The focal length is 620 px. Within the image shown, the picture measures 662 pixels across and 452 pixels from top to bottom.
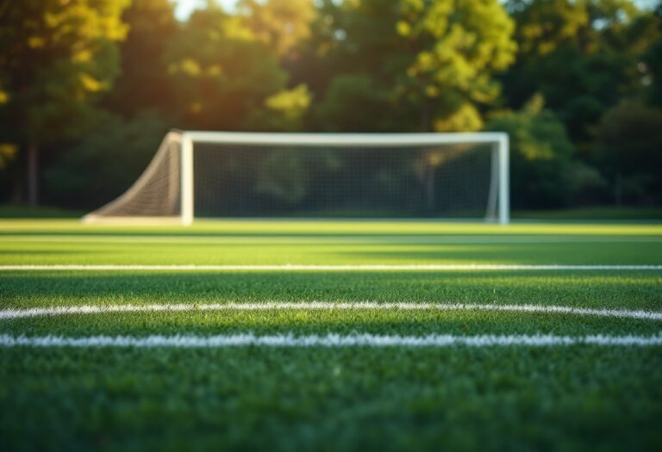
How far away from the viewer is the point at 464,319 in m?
2.67

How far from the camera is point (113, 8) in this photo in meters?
26.3

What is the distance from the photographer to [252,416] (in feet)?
4.65

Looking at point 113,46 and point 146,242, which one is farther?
point 113,46

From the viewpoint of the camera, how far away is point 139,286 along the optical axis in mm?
3842

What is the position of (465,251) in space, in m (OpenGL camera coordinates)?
(1.54, -0.29, -7.10)

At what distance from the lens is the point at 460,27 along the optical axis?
28656 millimetres

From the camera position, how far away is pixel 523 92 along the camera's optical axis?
34500 millimetres

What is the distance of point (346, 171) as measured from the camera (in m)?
28.4

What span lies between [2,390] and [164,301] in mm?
1558

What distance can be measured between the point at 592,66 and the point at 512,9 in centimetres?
596

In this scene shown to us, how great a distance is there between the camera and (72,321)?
8.66ft

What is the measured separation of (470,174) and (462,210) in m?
1.57

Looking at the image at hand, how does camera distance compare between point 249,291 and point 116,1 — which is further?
point 116,1

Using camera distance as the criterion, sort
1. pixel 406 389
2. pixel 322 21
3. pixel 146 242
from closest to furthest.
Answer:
1. pixel 406 389
2. pixel 146 242
3. pixel 322 21

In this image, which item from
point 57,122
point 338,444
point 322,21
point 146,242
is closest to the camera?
point 338,444

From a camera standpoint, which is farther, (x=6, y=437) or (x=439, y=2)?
(x=439, y=2)

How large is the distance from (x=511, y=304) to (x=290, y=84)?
111 feet

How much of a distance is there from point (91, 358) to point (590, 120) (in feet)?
112

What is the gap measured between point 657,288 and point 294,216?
23.8 m

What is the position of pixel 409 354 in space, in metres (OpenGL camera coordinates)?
(0.26, -0.42, -2.04)

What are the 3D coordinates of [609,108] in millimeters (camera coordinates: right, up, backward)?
(13612, 5723, -30453)

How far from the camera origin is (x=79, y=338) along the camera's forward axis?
7.48ft
